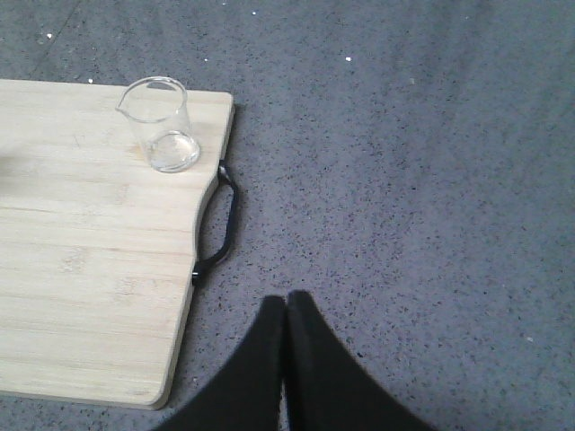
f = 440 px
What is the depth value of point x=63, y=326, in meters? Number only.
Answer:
0.280
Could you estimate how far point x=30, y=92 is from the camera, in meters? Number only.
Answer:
0.413
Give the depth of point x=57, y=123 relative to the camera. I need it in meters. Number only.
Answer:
0.389
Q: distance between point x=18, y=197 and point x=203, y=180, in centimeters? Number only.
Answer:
14.1
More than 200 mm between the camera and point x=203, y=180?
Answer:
yes
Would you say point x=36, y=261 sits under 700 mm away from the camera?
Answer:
yes
